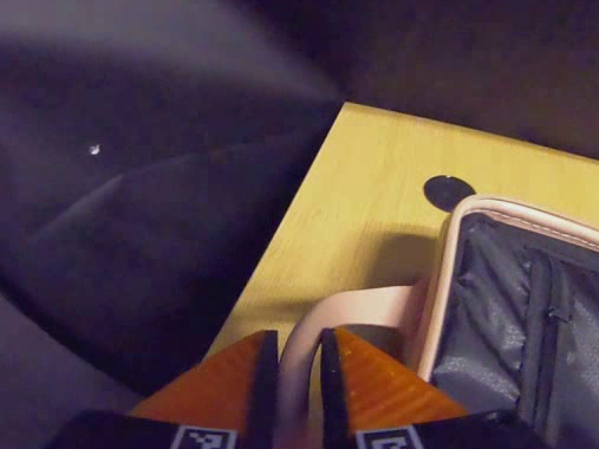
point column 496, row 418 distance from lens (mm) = 74
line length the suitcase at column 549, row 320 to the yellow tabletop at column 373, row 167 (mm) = 244
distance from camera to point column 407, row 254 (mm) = 306
